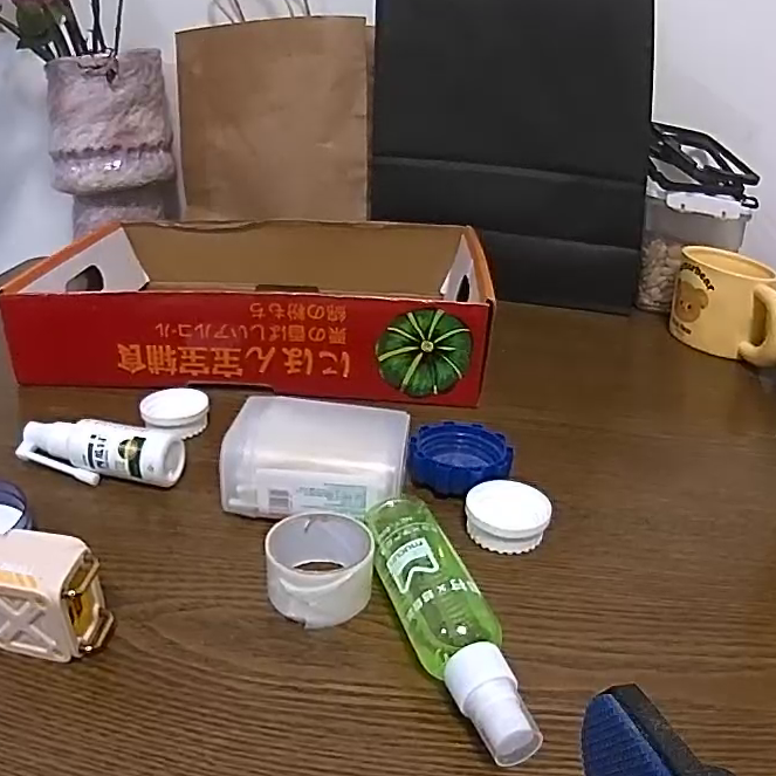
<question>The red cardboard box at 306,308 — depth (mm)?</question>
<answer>The camera is 421 mm from the red cardboard box at 306,308.</answer>
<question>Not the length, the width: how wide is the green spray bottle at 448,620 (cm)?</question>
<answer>Around 3.0 cm across.</answer>
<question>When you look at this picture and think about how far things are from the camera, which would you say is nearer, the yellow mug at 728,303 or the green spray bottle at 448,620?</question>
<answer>The green spray bottle is nearer the lens.</answer>
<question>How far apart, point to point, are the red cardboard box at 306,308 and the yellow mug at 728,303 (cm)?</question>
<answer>It comes to 36.5 cm.</answer>
